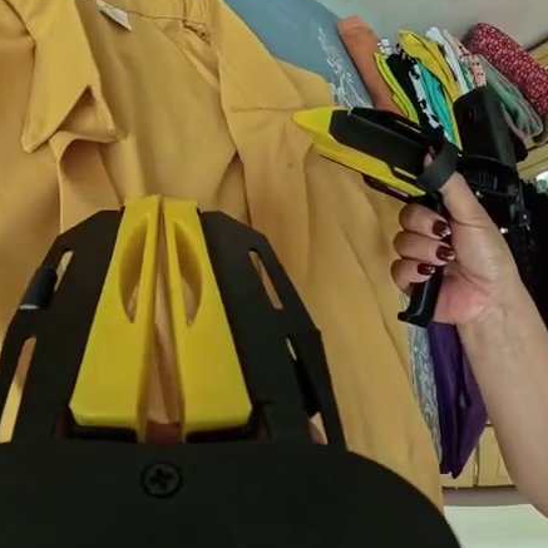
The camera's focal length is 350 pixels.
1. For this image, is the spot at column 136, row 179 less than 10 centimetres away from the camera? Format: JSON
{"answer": false}
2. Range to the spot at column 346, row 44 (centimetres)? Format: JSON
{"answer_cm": 66.1}
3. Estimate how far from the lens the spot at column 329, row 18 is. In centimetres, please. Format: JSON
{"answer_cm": 67.2}
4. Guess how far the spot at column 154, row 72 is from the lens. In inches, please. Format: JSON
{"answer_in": 10.0}
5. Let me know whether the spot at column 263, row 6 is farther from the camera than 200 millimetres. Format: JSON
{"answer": true}
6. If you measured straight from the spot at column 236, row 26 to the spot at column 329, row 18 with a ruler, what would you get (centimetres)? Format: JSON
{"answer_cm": 53.1}
